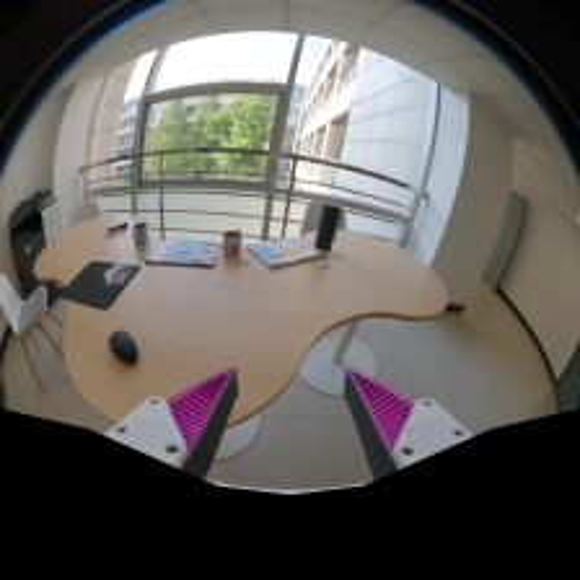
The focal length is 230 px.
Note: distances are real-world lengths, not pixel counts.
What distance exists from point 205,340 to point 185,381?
4.30 inches

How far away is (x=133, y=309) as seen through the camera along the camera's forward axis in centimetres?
47.8

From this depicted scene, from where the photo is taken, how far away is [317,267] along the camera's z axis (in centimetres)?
73.7

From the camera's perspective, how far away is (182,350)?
1.366ft

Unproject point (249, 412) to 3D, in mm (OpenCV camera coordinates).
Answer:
(-69, 210, 340)

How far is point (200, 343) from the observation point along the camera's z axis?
1.446 feet

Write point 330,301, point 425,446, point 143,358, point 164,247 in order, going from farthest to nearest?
point 164,247 → point 330,301 → point 143,358 → point 425,446

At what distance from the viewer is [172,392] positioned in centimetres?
33.8

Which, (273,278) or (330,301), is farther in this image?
(273,278)

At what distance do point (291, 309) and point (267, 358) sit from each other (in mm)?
161

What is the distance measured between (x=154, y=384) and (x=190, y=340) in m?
0.131

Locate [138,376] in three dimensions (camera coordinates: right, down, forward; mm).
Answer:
(-296, 171, 342)

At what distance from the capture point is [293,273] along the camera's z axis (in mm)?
693

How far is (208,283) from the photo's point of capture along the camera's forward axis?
1.982 feet

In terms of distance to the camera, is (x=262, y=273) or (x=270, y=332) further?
(x=262, y=273)

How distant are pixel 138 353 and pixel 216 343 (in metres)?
0.179

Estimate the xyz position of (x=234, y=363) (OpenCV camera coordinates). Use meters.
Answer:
(-0.109, 0.145, 0.416)

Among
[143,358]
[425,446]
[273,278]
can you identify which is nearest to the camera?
[425,446]

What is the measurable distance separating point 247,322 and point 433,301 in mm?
615

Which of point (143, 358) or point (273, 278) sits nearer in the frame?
point (143, 358)

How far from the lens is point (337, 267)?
0.753 meters

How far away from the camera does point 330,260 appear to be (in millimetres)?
789

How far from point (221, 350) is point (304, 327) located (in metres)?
0.195
